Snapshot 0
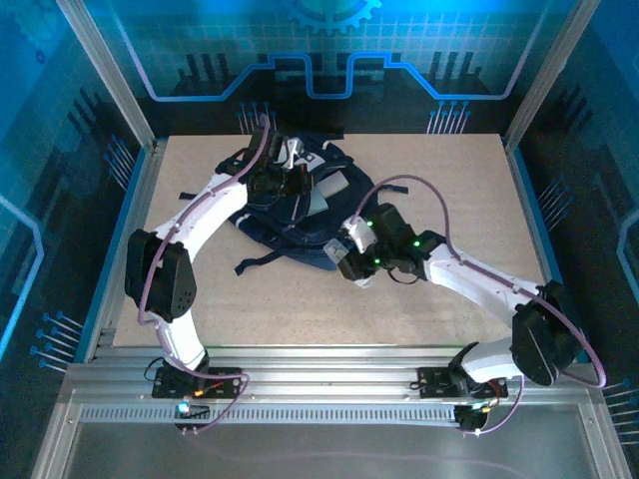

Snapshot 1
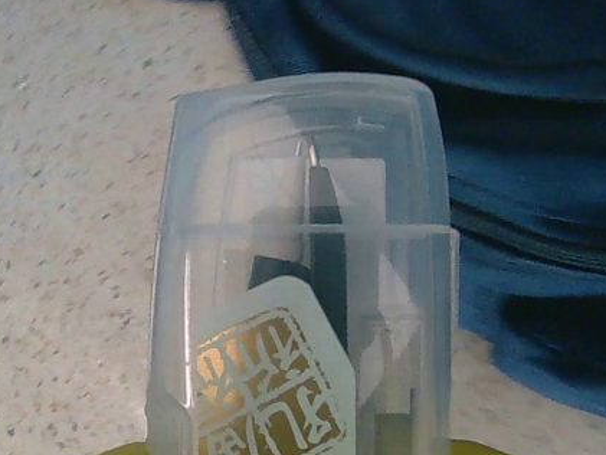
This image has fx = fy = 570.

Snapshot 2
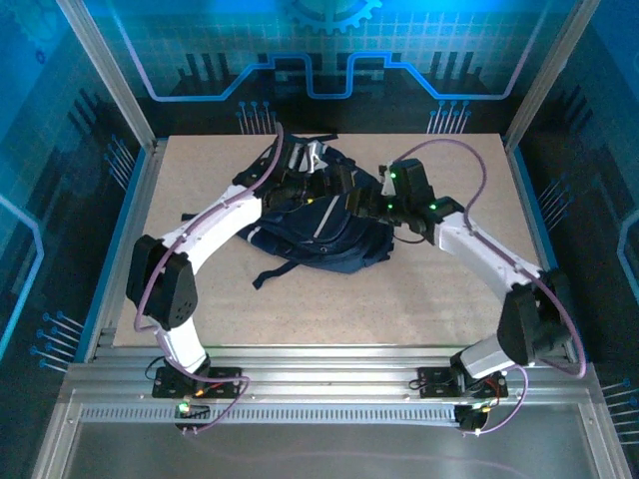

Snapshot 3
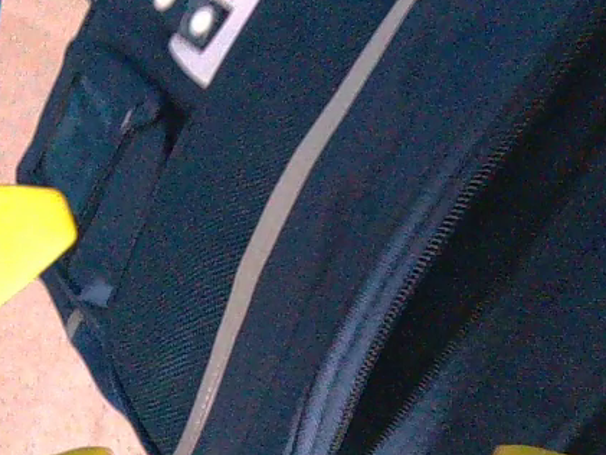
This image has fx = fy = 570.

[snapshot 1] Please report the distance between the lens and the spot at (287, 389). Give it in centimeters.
7.8 centimetres.
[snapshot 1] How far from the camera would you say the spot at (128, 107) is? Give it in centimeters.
26.3 centimetres.
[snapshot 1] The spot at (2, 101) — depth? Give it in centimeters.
28.5 centimetres.
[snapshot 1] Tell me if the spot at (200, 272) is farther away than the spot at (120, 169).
No.
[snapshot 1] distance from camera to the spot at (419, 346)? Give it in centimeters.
8.3 centimetres.
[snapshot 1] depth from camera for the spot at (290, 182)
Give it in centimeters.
8.9 centimetres.
